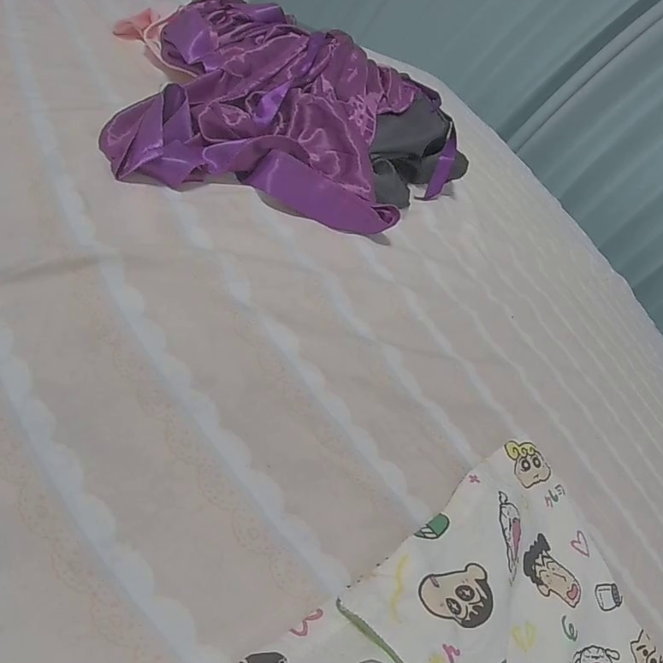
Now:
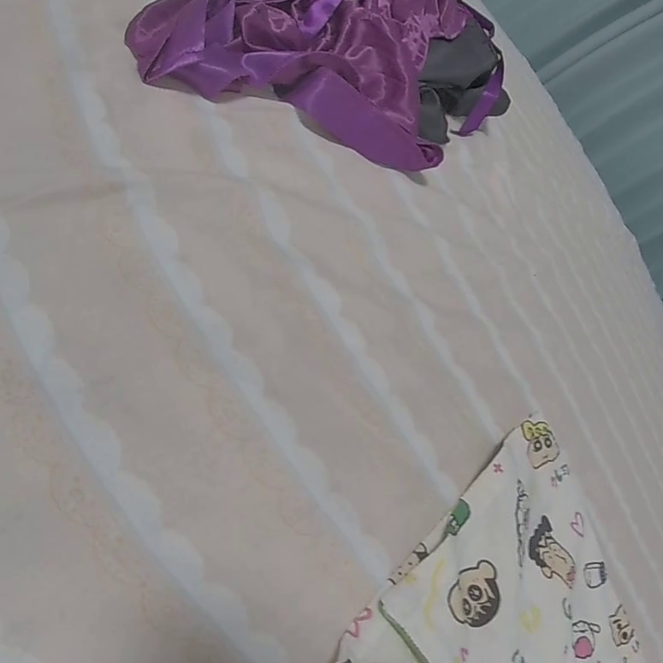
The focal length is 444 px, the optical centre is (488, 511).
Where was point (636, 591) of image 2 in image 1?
[662, 617]
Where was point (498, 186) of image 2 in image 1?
[467, 241]
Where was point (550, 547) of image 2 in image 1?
[547, 565]
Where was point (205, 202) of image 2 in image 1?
[171, 270]
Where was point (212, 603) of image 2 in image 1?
[159, 614]
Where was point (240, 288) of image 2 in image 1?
[201, 338]
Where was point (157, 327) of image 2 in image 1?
[124, 372]
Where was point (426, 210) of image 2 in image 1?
[390, 266]
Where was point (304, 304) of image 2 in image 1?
[263, 349]
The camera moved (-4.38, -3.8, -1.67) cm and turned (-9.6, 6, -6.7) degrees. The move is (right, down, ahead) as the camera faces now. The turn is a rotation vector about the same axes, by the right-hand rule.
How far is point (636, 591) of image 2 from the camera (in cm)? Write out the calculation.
Same point in image 1: (662, 617)
Lens distortion: too large to triangulate
Depth by eye: about 48.5 cm
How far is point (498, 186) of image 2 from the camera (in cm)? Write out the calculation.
Same point in image 1: (467, 241)
Lens distortion: too large to triangulate
Depth by eye: about 46.3 cm
